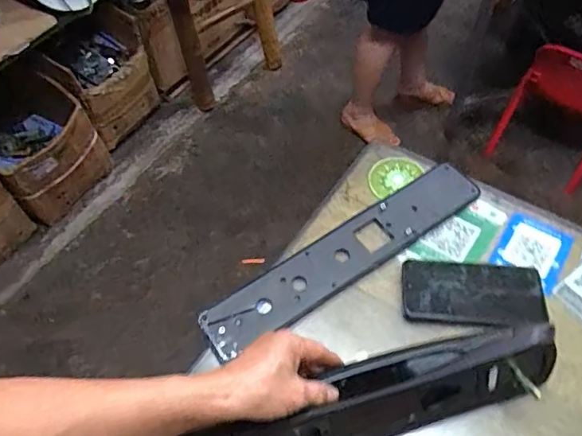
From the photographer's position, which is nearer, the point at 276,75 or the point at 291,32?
the point at 276,75

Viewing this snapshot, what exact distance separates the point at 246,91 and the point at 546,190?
1276 mm

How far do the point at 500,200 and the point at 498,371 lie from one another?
0.281 metres

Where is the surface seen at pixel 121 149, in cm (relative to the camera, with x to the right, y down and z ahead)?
(-69.9, -28.4, 209.2)

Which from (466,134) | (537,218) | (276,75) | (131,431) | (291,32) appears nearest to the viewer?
(131,431)

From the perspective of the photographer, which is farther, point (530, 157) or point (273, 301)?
point (530, 157)

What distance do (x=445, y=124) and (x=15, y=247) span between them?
1.647m

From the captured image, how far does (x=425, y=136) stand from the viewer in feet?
6.813

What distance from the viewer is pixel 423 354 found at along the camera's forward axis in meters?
0.529

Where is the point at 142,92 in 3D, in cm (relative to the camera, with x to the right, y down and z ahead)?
(-57.5, -48.4, 195.9)

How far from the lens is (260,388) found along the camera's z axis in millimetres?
436

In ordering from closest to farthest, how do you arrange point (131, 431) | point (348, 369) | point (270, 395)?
point (131, 431), point (270, 395), point (348, 369)

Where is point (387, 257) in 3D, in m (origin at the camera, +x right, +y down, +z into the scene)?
(0.124, 0.051, 0.653)

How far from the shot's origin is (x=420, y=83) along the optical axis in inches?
79.74

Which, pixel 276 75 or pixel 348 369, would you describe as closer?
pixel 348 369

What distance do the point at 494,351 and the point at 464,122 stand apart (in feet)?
5.525

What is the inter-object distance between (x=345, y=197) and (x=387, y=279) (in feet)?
0.474

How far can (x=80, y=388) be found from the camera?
1.269 feet

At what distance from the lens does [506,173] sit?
1890mm

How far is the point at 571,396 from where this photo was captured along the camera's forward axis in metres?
0.553

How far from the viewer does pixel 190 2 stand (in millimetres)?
2287

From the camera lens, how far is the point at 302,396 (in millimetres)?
463

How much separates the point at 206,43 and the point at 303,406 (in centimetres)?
201.8
